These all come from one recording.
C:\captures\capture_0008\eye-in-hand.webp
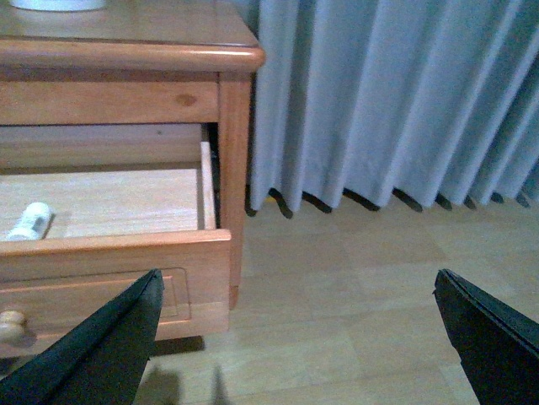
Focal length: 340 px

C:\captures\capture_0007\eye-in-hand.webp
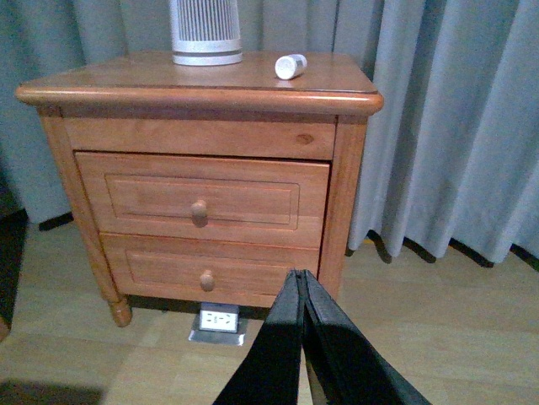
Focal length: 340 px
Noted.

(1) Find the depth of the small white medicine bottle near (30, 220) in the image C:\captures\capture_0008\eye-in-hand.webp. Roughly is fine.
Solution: 383 mm or so.
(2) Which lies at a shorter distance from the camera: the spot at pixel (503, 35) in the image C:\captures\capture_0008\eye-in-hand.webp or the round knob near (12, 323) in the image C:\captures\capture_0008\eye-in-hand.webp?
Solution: That's the round knob near (12, 323) in the image C:\captures\capture_0008\eye-in-hand.webp.
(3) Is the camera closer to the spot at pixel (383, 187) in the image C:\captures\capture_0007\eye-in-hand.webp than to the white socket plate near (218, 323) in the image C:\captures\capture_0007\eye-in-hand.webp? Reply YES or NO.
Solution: NO
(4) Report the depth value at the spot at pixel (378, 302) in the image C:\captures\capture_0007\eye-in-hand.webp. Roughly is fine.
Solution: The depth is 805 mm.
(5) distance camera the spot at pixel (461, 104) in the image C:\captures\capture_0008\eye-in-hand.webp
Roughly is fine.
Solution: The camera is 816 mm from the spot at pixel (461, 104) in the image C:\captures\capture_0008\eye-in-hand.webp.
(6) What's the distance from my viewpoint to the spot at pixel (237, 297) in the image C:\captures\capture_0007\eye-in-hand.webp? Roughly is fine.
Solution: That's 632 mm.
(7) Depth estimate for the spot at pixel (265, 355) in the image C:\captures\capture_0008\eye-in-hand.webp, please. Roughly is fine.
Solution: About 634 mm from the camera.
